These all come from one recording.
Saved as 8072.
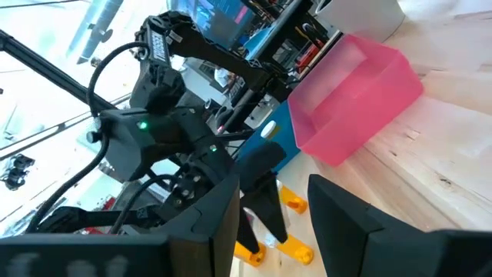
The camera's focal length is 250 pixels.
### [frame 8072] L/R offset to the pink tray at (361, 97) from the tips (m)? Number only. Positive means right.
0.148

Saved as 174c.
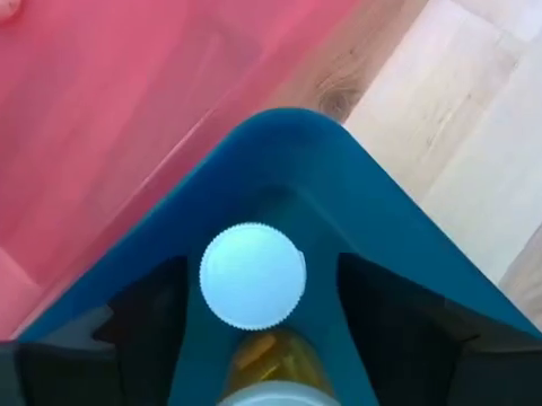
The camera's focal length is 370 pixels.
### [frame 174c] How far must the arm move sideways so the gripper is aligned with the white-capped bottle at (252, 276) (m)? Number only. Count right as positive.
-0.004

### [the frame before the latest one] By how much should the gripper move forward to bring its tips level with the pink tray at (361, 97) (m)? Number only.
0.242

